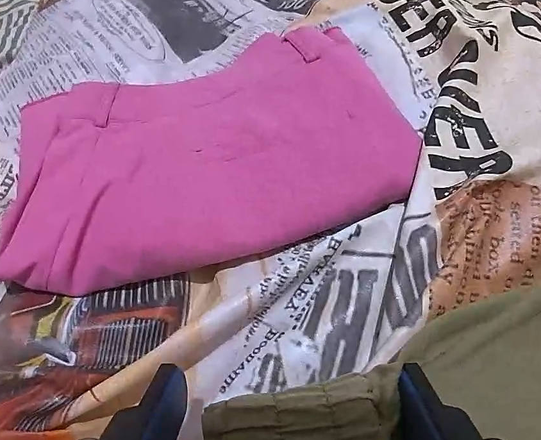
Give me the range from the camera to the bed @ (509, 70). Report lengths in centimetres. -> About 20.1 centimeters
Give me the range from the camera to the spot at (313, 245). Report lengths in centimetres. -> About 17.7 centimeters
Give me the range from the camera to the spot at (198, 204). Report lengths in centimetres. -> About 20.4 centimeters
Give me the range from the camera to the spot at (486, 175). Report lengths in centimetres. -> About 15.4 centimeters
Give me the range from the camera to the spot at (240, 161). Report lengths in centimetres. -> About 21.8 centimeters
